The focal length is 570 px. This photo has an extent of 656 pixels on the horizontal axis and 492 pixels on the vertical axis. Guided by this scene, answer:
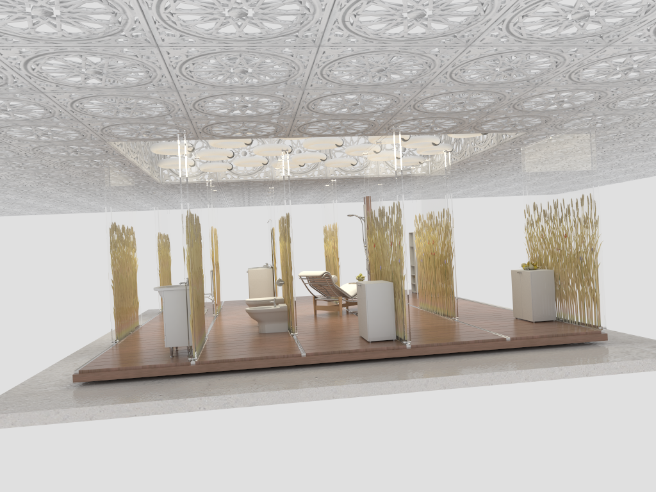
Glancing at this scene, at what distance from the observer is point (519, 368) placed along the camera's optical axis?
599cm

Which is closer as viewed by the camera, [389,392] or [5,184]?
[389,392]

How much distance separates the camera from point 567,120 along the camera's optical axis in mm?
7830

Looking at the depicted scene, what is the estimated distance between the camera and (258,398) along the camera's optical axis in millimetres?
5518

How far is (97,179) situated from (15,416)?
691cm

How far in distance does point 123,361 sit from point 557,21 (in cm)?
561

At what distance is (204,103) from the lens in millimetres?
6005

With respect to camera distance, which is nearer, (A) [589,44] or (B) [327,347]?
(A) [589,44]

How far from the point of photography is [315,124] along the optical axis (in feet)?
24.0

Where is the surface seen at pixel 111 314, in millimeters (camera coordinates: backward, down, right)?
(-8023, 963, -3062)

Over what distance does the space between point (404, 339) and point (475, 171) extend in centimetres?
739

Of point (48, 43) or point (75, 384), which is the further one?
point (75, 384)

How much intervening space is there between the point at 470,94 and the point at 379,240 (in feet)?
7.81

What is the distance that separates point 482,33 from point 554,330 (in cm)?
429

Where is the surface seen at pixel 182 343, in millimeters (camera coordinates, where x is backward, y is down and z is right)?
(-6721, 1148, -1717)

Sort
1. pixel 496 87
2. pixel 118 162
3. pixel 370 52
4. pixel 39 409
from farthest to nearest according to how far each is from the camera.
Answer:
pixel 118 162 → pixel 496 87 → pixel 39 409 → pixel 370 52

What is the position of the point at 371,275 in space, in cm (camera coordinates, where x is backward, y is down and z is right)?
(-840, 44, 64)

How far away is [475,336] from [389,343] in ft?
3.70

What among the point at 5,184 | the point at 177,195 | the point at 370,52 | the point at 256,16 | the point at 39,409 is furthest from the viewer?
the point at 177,195

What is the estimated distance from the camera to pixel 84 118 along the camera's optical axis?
251 inches

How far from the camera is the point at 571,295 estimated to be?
7651 millimetres

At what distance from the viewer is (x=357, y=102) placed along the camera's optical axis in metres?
6.34

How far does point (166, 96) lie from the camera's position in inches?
223
